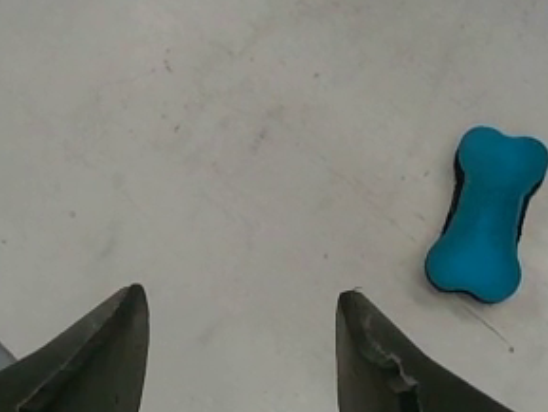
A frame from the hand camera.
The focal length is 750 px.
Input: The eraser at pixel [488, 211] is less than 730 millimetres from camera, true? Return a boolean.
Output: True
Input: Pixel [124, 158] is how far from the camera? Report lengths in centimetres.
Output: 36.9 centimetres
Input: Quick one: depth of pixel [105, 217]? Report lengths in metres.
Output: 0.365 metres
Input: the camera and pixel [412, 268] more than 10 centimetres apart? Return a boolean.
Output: True
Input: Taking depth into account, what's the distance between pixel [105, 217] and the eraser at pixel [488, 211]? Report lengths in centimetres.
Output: 18.1 centimetres
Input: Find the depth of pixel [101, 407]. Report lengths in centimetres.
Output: 10.8 centimetres
